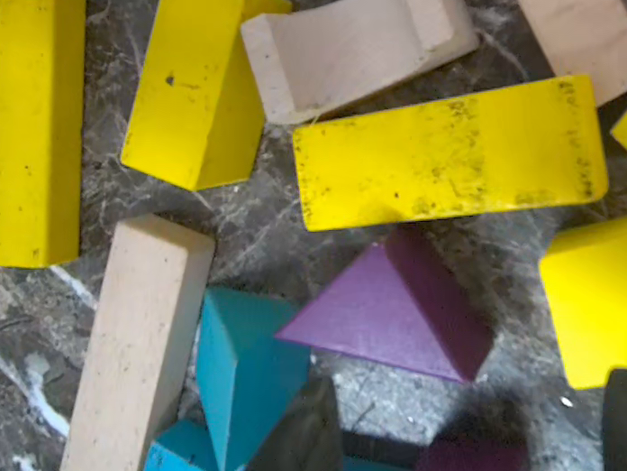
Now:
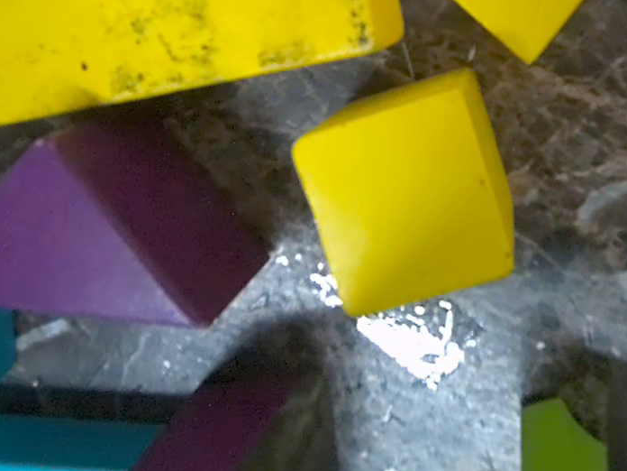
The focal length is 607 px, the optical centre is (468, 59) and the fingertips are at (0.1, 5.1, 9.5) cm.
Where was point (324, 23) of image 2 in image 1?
[562, 180]
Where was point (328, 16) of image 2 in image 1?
[565, 175]
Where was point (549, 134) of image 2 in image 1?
out of view
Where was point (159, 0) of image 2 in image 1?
[452, 156]
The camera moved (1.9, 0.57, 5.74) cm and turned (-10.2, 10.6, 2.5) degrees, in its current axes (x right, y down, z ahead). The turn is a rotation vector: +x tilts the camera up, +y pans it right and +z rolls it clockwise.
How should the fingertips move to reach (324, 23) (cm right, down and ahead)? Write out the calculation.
In image 1: (562, 180)
Lens distortion: small
With the camera's turn undone = (562, 180) rotated by (10.2, -10.6, -2.5) degrees = (451, 68)
Parallax in x = 451 - 324 = 127 px
Pixels from centre = 451 - 468 = -17 px
Depth = (focal length × move right - pixels from centre × move ahead) / parallax = (607 × 1.9 - (-17) × 5.74) / 127 = (1153.3 - (-97.58)) / 127 = 1250.88 / 127 = 9.8 cm
Right of the camera = (x - centre x) × depth / focal length = (324 - 468) × 9.8 / 607 = -2.3 cm
Down from the camera = (y - centre y) × depth / focal length = (23 - 59) × 9.8 / 607 = -0.6 cm
Offset = (right, down, depth) - fingertips = (-2.3, -0.6, 9.8) - (0.1, 5.1, 9.5) = (-2.4, -5.7, 0.3) cm
Is that point where the fingertips would close? no
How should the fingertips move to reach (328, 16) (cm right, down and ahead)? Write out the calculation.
In image 1: (565, 175)
Lens distortion: small
With the camera's turn undone = (565, 175) rotated by (10.2, -10.6, -2.5) degrees = (453, 63)
Parallax in x = 453 - 328 = 125 px
Pixels from centre = 453 - 468 = -15 px
Depth = (focal length × move right - pixels from centre × move ahead) / parallax = (607 × 1.9 - (-15) × 5.74) / 125 = (1153.3 - (-86.1)) / 125 = 1239.4 / 125 = 9.9 cm
Right of the camera = (x - centre x) × depth / focal length = (328 - 468) × 9.9 / 607 = -2.3 cm
Down from the camera = (y - centre y) × depth / focal length = (16 - 59) × 9.9 / 607 = -0.7 cm
Offset = (right, down, depth) - fingertips = (-2.3, -0.7, 9.9) - (0.1, 5.1, 9.5) = (-2.4, -5.8, 0.4) cm
Is that point where the fingertips would close? no
